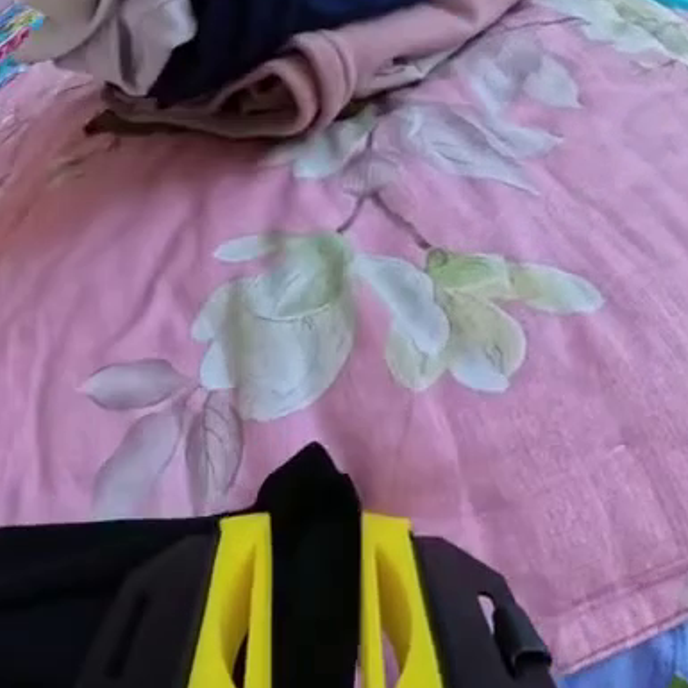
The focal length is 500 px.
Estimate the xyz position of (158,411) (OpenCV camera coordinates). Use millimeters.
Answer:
(-88, 29, 230)

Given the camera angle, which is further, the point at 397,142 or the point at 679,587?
the point at 397,142

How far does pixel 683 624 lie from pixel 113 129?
51.6 centimetres

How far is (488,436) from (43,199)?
0.395m

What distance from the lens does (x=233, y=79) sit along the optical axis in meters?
0.280

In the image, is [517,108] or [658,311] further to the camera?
[517,108]

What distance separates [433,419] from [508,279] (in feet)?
0.245

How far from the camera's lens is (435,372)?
20.3 cm

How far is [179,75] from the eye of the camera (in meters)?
0.278

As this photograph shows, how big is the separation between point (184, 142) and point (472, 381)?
284 millimetres

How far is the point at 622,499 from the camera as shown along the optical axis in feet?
0.524

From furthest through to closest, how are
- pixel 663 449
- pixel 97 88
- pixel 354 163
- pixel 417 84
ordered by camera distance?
pixel 97 88
pixel 417 84
pixel 354 163
pixel 663 449

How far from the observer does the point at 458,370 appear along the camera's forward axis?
0.201 metres

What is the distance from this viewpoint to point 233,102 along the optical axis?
33.7 centimetres

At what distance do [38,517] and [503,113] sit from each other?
1.117 ft

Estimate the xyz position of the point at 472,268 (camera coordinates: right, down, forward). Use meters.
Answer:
(0.057, -0.035, 0.228)

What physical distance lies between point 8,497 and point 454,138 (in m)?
0.312

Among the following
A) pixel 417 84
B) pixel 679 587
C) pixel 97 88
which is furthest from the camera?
pixel 97 88

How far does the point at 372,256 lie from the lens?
245 mm

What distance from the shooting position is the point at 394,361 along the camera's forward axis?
21.0cm

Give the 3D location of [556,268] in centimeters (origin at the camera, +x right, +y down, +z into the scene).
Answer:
(9.3, -3.7, 22.0)

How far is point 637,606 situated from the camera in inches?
5.61

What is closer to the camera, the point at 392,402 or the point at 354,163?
the point at 392,402
